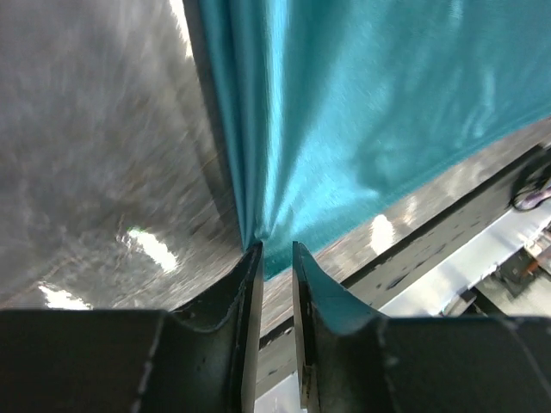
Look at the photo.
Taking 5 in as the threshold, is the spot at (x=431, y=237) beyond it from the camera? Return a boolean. True
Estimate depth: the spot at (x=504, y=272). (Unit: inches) 135.8 in.
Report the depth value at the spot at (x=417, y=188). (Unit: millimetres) 210 mm.
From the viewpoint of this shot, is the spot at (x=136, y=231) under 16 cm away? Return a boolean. True
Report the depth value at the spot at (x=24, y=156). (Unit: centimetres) 7.5 cm.
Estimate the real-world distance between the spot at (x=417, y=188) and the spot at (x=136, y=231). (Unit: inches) 6.6 in.
